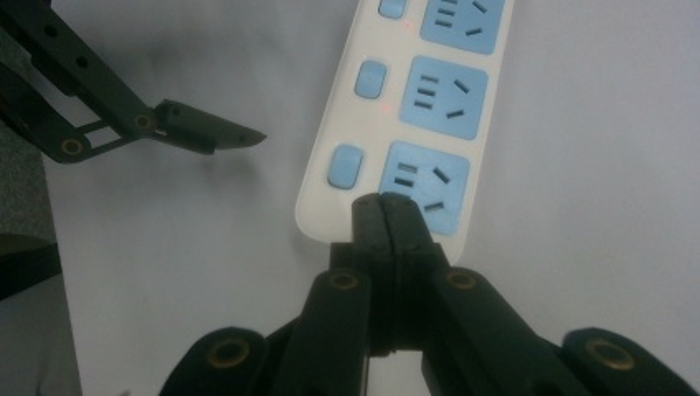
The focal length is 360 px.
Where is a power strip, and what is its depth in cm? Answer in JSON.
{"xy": [400, 144], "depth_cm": 15.3}
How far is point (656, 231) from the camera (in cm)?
17.5
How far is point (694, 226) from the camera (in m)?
0.176
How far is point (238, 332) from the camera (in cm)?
6.1
